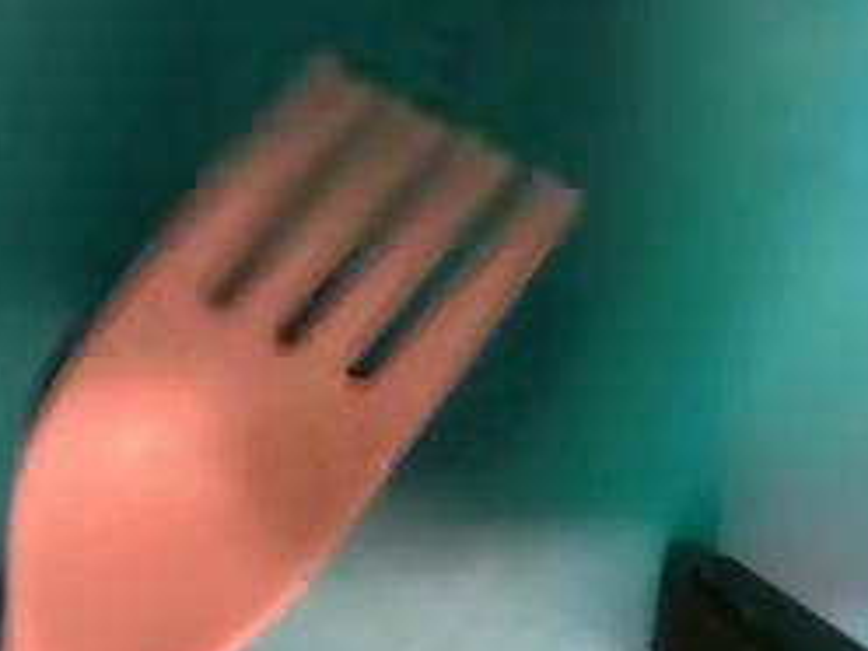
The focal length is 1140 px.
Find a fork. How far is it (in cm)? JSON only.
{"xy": [295, 323], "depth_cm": 8.6}
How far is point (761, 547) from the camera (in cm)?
9.5
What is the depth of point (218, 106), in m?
0.09
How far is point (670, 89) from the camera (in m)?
0.08
